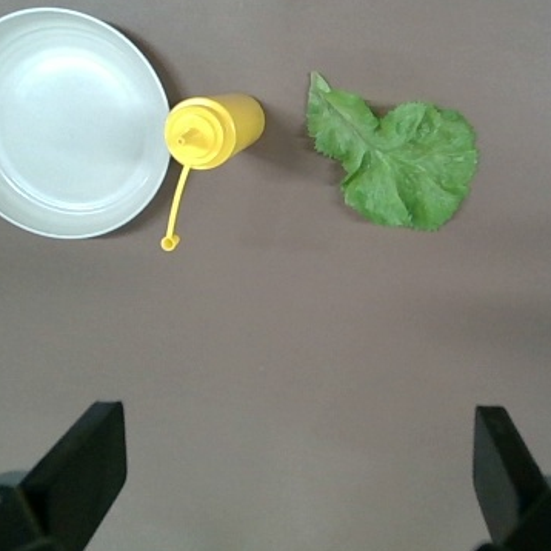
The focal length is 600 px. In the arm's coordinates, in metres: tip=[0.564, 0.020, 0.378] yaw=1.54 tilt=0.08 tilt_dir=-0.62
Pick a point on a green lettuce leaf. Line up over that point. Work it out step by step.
Green lettuce leaf: at (407, 160)
Where the gripper would land: (345, 196)
Offset right in the image ≈ 0.053 m
Offset up in the image ≈ 0.031 m
Image right, in the arm's axes = (cos(yaw), sin(yaw)) = (cos(1.54), sin(1.54)) = (0.031, 1.000)
Image up, in the arm's axes = (-sin(yaw), cos(yaw)) = (-1.000, 0.031)
Move = offset right × image right + offset up × image up = 0.053 × (0.031, 1.000) + 0.031 × (-1.000, 0.031) = (-0.029, 0.054) m
New position = tip + move = (0.564, 0.020) + (-0.029, 0.054) = (0.535, 0.074) m
Length of the move = √((-0.029)² + 0.054²) = 0.061 m
Lined up before moving (within 0.02 m)? 0.061 ≥ 0.02, so no
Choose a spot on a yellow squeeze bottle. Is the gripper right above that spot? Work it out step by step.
Yellow squeeze bottle: at (208, 130)
Where the gripper would land: (345, 196)
Offset right in the image ≈ -0.083 m
Offset up in the image ≈ 0.066 m
Image right, in the arm's axes = (cos(yaw), sin(yaw)) = (cos(1.54), sin(1.54)) = (0.031, 1.000)
Image up, in the arm's axes = (-sin(yaw), cos(yaw)) = (-1.000, 0.031)
Move = offset right × image right + offset up × image up = -0.083 × (0.031, 1.000) + 0.066 × (-1.000, 0.031) = (-0.069, -0.081) m
New position = tip + move = (0.564, 0.020) + (-0.069, -0.081) = (0.495, -0.061) m
Length of the move = √((-0.069)² + (-0.081)²) = 0.106 m
Lined up (within 0.02 m)? 0.106 ≥ 0.02, so no
